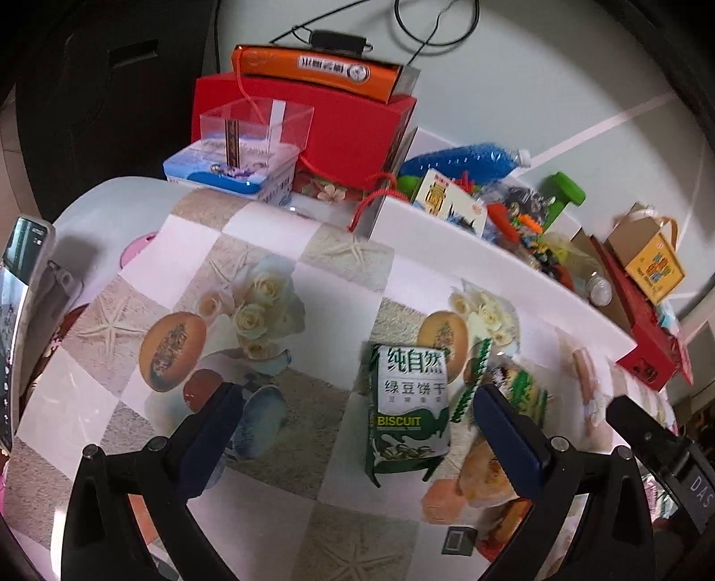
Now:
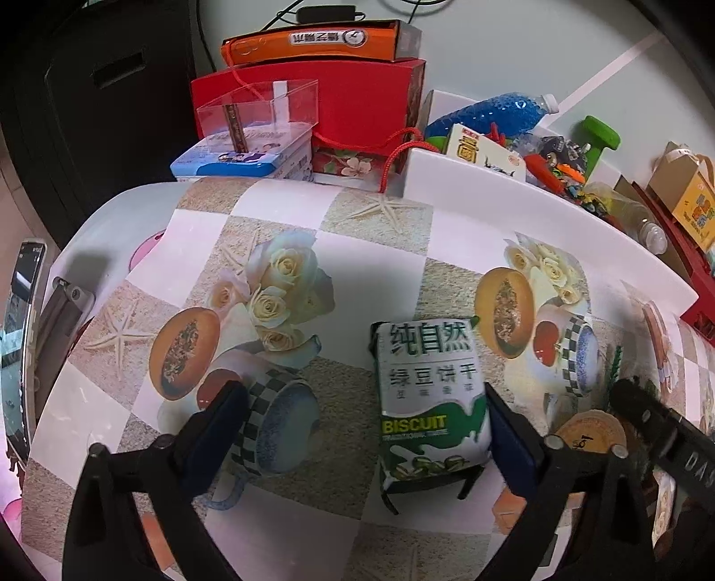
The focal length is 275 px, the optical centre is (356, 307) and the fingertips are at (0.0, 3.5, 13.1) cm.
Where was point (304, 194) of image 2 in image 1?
[288, 225]
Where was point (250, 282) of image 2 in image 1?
[235, 296]
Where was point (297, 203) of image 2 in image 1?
[282, 233]
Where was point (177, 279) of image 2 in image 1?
[168, 283]
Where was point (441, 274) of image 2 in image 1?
[393, 311]
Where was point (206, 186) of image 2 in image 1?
[201, 199]
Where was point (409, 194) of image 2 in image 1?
[375, 236]
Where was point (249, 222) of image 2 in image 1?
[239, 243]
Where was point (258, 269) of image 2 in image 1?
[242, 286]
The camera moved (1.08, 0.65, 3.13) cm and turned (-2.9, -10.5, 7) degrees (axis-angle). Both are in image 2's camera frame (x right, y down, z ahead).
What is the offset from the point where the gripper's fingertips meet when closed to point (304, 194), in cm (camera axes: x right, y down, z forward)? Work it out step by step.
Same point in image 1: (288, 225)
Lens distortion: small
Corrected for the turn = (288, 225) rotated by (2.9, 10.5, -7) degrees = (329, 218)
Shift in x = 329 - 304 = 25 px
Pixels from centre = 329 - 356 = -27 px
Depth = (focal length * move right - pixels from centre * move ahead) / shift = (275 * 1.08 - (-27) * 3.13) / 25 = (297 - (-84.51)) / 25 = 381.51 / 25 = 15.3 cm
Right of the camera ≈ -3.1 cm
Down from the camera ≈ -6.7 cm
From the fingertips = (right, down, depth) - fingertips = (-3.1, -6.7, 15.3) - (0.0, 3.5, 13.1) = (-3.1, -10.2, 2.2) cm
Is that point where the fingertips would close? no
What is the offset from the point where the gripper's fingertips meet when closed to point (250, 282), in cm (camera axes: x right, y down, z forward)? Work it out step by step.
Same point in image 1: (235, 296)
Lens distortion: too large to triangulate
Estimated depth ≈ 13.8 cm
Right of the camera ≈ -5.6 cm
Down from the camera ≈ -1.3 cm
From the fingertips = (right, down, depth) - fingertips = (-5.6, -1.3, 13.8) - (0.0, 3.5, 13.1) = (-5.6, -4.8, 0.7) cm
Is that point where the fingertips would close? no
